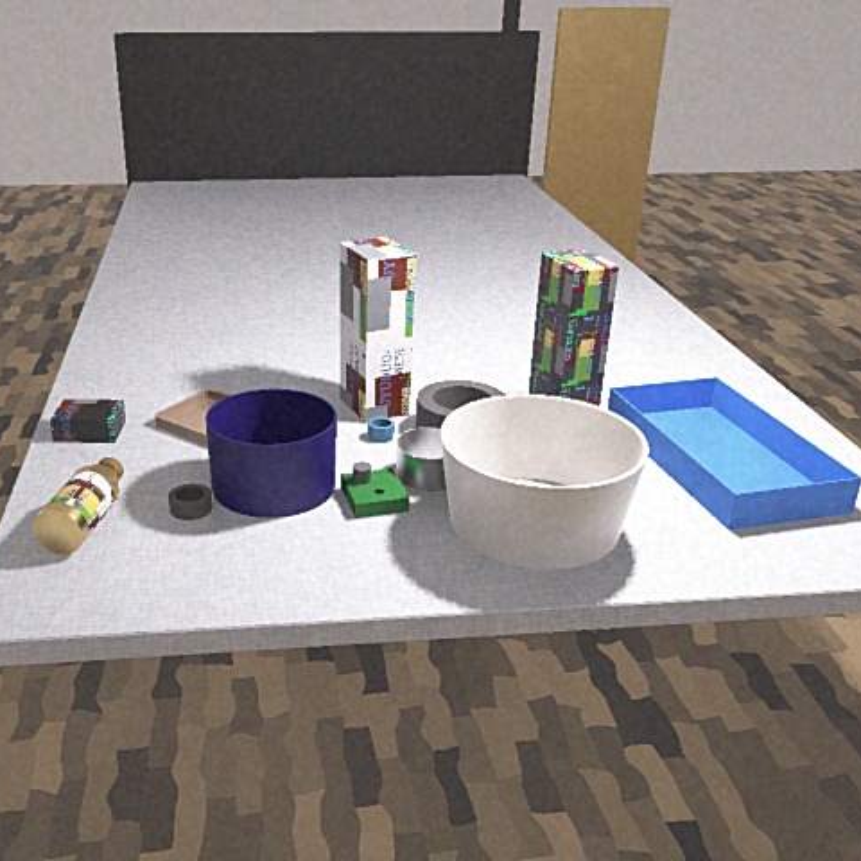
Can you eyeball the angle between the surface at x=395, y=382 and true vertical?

0°.

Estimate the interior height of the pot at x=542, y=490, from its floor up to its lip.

3.9 inches.

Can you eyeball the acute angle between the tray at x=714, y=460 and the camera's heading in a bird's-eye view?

19°.

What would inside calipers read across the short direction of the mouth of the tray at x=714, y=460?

6.0 inches.

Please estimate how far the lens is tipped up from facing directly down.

64°.

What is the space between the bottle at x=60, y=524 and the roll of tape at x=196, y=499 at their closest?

2.1 inches.

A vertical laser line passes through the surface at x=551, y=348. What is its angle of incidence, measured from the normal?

90°.

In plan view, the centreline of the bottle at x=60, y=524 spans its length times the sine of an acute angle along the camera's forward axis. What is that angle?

83°.

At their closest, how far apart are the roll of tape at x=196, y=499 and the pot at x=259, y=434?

0.3 inches.

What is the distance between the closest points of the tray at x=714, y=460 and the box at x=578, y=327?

1.5 inches.

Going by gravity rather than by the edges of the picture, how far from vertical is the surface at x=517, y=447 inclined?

9°.

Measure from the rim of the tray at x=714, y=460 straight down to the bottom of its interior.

1.7 inches.

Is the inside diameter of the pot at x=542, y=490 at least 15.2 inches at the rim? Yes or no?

No.

